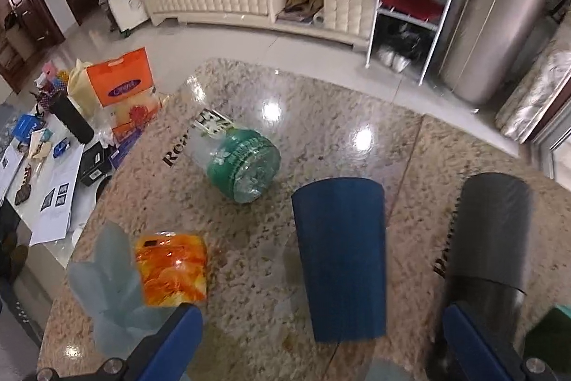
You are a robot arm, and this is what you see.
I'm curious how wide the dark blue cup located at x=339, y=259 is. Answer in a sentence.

To fit around the dark blue cup located at x=339, y=259, the fingers should spread 6.6 cm.

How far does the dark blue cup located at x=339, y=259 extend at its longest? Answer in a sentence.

The physical length of the dark blue cup located at x=339, y=259 comes to roughly 12.2 cm.

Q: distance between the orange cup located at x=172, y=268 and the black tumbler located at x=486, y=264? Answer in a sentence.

distance from the orange cup located at x=172, y=268 to the black tumbler is roughly 25.1 cm

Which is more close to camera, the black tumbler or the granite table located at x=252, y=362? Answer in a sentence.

For the black tumbler versus the granite table, closer to the camera is the black tumbler.

